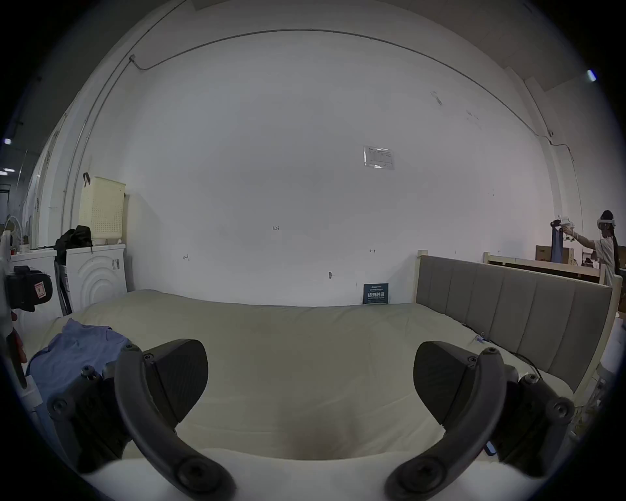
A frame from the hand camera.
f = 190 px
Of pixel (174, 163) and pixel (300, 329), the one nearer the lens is pixel (300, 329).
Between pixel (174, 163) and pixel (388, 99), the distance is 171.6 centimeters.
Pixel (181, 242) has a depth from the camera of 105.9 centimeters.
